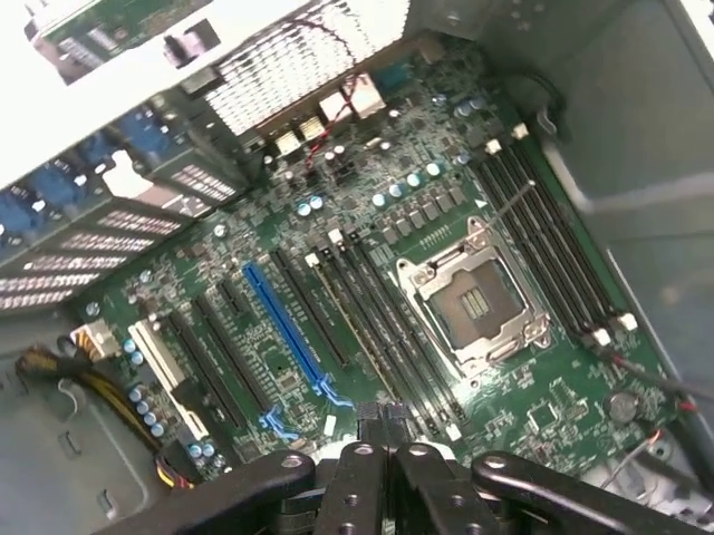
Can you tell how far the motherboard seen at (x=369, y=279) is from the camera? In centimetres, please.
about 29.5 cm
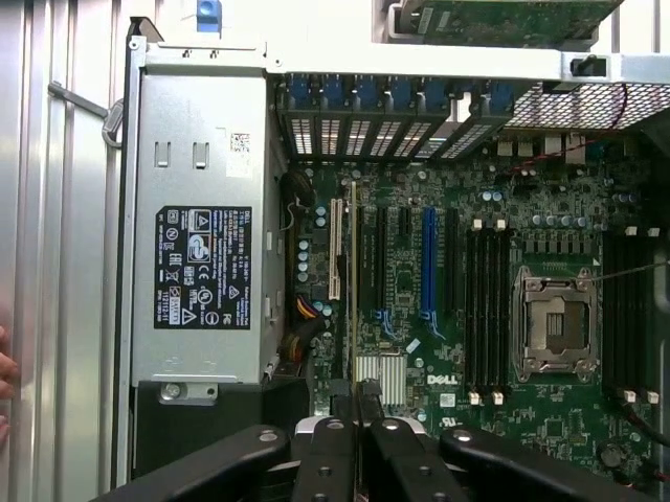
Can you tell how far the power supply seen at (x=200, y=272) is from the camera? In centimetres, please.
about 21.4 cm
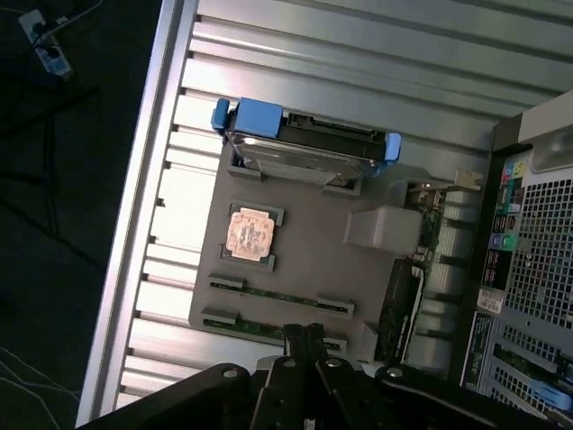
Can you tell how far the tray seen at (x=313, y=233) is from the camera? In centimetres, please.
about 36.4 cm
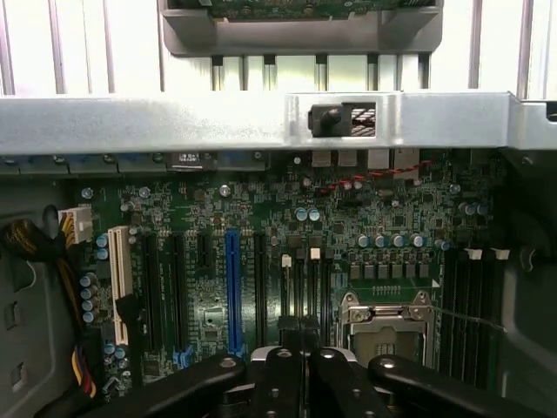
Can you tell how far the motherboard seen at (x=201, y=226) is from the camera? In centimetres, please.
about 25.4 cm
